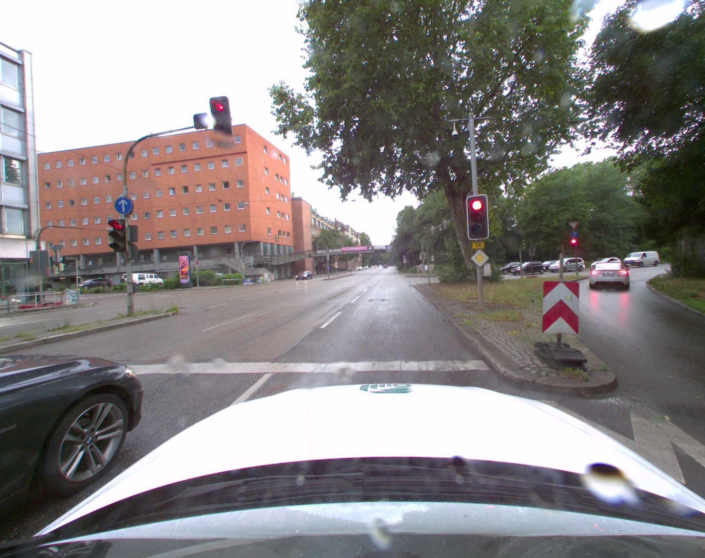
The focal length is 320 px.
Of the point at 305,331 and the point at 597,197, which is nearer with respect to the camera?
the point at 305,331

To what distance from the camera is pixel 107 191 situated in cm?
6513

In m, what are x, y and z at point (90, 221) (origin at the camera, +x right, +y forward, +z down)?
(-50.59, 66.40, -11.27)

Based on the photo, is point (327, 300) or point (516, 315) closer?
point (516, 315)

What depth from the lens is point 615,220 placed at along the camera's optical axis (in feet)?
173

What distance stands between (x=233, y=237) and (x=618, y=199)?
68.5 metres

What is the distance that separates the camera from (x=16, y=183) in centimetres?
2562

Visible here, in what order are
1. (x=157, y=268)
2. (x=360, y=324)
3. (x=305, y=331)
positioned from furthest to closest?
(x=157, y=268) > (x=360, y=324) > (x=305, y=331)

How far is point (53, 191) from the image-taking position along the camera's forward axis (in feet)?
224

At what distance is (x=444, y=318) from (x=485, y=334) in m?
2.62

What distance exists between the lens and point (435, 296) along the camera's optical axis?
13.5 m

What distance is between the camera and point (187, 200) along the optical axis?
60.8 metres

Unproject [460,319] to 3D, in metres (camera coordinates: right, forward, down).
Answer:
(2.79, 8.01, 1.03)

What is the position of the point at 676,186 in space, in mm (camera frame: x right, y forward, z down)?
(16718, 14710, -4688)

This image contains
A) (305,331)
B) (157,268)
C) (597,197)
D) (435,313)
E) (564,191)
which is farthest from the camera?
(157,268)

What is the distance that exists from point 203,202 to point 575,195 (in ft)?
214

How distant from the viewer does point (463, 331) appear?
6801 millimetres

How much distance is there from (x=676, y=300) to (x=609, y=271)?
5564 millimetres

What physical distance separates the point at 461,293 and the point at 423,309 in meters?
3.71

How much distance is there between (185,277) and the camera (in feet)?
143

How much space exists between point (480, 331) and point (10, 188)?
109 feet

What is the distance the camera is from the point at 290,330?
26.5ft
